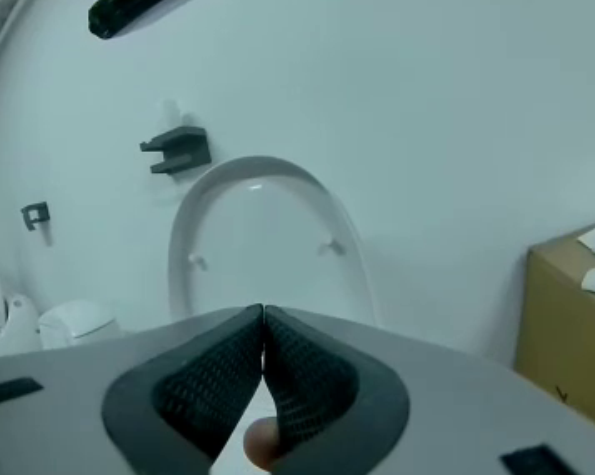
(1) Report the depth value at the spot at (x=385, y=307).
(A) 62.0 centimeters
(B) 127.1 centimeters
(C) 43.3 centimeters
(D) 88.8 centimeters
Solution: A
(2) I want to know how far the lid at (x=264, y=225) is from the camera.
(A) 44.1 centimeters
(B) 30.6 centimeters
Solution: A
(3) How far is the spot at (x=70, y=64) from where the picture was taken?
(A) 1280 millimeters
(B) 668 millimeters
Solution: B
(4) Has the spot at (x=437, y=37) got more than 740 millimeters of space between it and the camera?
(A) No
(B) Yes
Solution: A
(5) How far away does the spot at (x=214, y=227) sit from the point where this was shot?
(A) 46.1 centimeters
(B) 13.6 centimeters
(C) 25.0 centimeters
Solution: A
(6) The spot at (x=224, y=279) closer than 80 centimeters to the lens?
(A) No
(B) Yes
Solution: B
